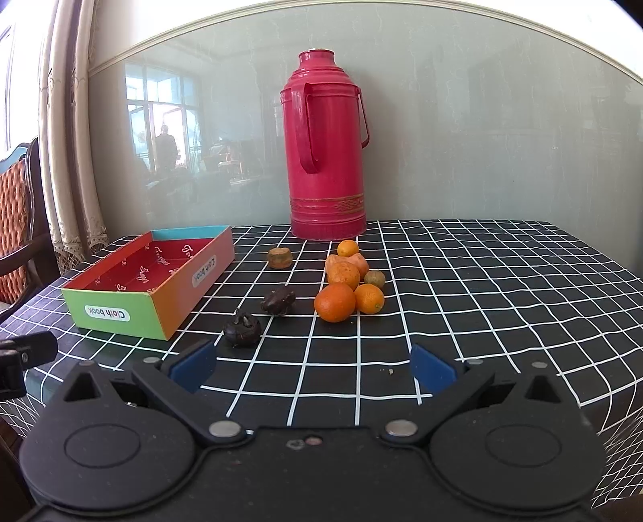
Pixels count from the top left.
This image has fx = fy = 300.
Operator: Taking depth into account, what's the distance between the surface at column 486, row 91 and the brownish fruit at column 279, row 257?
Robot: about 58.1 cm
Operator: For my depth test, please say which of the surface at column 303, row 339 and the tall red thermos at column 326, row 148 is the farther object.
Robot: the tall red thermos at column 326, row 148
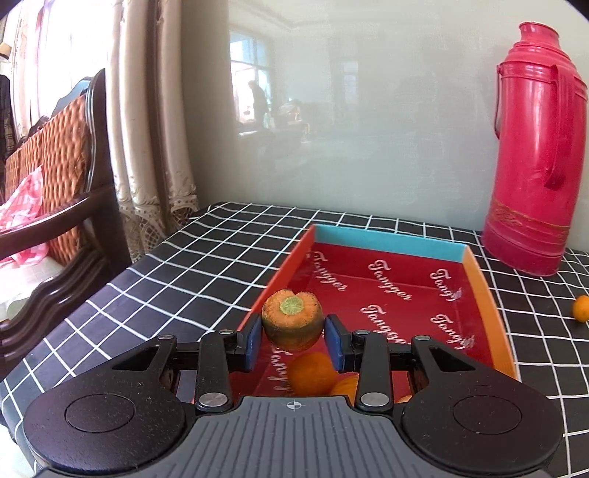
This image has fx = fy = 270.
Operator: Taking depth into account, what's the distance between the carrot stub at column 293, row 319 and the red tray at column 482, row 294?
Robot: about 15.4 cm
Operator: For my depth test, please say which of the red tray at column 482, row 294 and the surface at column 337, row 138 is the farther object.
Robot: the surface at column 337, row 138
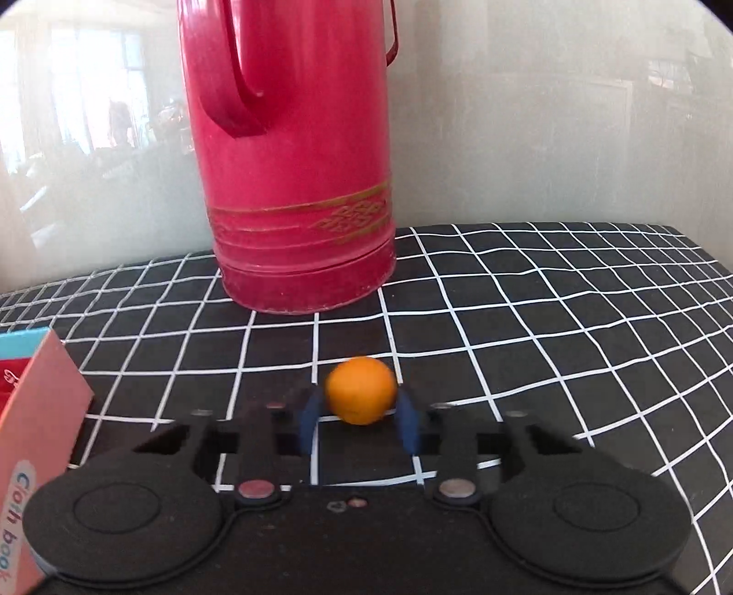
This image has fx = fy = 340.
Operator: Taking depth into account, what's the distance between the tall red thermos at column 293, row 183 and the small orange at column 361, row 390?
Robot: about 12.3 cm
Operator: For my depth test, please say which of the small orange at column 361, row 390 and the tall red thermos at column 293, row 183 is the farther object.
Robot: the tall red thermos
